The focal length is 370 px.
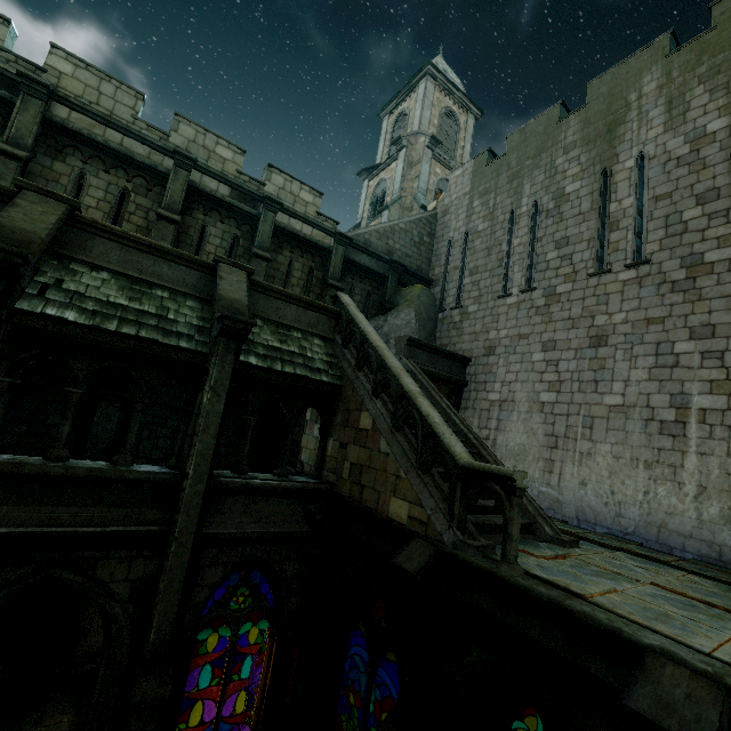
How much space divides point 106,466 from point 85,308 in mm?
2840

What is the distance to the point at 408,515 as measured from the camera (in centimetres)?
636

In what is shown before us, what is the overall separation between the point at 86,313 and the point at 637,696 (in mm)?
8854

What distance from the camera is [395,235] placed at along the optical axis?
16.3m

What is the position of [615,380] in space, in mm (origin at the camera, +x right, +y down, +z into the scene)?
(6497, 401, 9516)

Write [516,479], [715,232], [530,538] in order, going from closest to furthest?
[516,479], [530,538], [715,232]

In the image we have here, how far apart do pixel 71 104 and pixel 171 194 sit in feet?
9.80

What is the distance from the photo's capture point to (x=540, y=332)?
11.8 m

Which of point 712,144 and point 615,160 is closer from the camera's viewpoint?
point 712,144

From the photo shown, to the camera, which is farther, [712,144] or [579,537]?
[712,144]

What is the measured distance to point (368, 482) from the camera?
7477 mm

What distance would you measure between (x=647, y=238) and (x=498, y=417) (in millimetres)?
6487

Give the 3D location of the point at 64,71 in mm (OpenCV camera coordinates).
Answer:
(-8041, -7858, 9766)

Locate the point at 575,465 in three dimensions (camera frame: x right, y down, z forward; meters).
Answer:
(5.49, 2.62, 9.57)

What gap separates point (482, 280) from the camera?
14.6 metres

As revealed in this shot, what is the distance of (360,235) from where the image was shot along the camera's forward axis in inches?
600

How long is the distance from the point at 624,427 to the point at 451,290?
881 centimetres

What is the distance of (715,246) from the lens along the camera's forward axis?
8.77 meters

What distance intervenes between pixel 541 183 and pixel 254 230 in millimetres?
10499

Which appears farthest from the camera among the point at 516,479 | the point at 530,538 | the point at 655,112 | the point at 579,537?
the point at 655,112

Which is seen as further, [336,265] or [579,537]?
[336,265]

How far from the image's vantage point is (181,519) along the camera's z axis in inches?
263

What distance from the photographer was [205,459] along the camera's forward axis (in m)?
6.96
